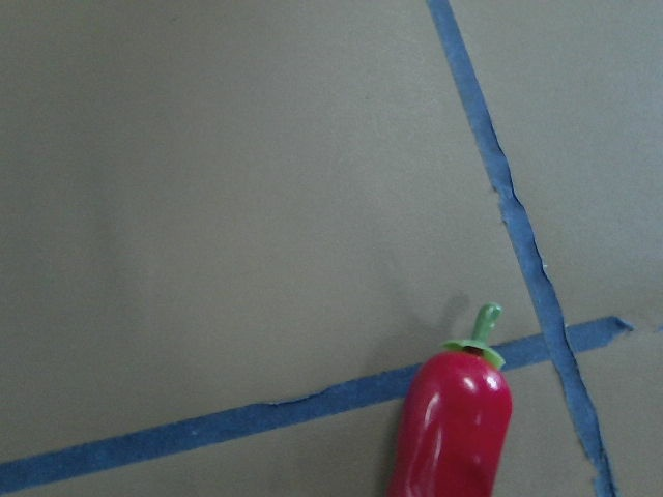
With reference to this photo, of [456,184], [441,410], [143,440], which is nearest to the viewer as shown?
[441,410]

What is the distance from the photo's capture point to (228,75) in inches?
7.98

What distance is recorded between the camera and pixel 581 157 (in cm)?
19.9

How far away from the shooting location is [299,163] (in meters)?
0.194

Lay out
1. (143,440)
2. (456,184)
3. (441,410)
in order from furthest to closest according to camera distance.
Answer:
(456,184), (143,440), (441,410)

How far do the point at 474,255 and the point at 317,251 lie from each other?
61 mm

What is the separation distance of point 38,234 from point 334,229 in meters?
0.112

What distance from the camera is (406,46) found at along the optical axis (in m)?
0.210

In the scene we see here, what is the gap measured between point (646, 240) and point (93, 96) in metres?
0.231

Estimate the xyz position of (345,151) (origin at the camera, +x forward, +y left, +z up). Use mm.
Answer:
(196, -5, 41)

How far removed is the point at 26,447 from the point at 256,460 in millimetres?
79

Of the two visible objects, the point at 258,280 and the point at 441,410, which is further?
the point at 258,280

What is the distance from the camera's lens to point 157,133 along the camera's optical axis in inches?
7.67

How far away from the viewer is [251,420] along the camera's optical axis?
0.169 meters

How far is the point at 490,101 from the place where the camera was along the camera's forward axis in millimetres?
204

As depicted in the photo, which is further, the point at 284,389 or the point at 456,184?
the point at 456,184

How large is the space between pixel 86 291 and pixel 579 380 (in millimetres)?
184

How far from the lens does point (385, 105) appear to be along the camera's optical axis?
0.662 feet

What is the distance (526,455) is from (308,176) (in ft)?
0.427

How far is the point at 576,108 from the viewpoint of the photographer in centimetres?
20.5

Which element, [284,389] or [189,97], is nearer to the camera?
[284,389]

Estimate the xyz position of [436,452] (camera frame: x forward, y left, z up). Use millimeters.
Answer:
(141, -31, -59)

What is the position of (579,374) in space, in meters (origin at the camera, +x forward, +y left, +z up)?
(0.176, -0.091, -0.045)
